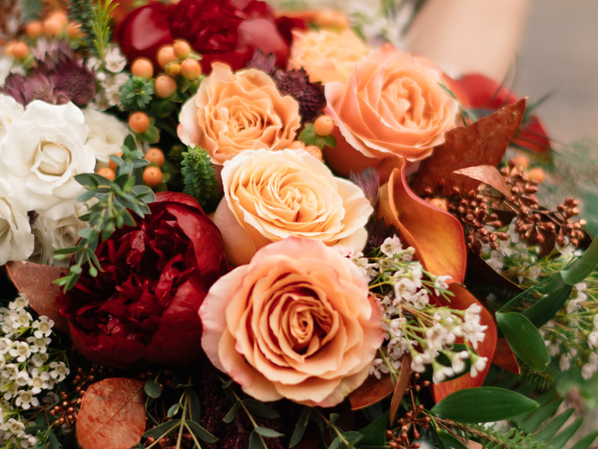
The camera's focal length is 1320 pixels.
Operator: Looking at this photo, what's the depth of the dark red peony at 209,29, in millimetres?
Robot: About 733 mm.
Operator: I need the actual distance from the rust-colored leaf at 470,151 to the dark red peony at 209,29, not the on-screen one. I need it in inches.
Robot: About 6.3 in.
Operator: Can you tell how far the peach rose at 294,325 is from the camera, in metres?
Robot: About 0.621 m.
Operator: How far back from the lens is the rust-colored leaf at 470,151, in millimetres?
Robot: About 697 mm.
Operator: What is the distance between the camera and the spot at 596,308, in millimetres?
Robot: About 683 mm.
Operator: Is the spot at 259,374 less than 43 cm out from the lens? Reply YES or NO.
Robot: NO.
